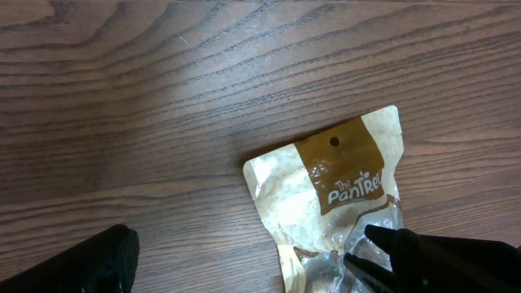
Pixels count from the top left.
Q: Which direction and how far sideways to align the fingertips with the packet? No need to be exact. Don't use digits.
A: right four centimetres
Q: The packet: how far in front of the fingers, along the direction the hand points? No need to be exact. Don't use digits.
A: nine centimetres
